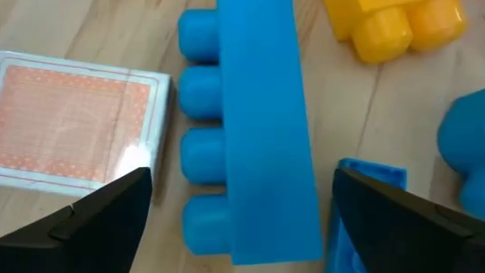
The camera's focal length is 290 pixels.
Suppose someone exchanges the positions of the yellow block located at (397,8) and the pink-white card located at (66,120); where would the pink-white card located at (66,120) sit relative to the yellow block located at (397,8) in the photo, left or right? right
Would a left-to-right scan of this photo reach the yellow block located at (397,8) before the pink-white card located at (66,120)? no
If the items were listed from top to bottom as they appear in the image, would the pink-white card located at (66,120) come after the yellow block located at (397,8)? yes
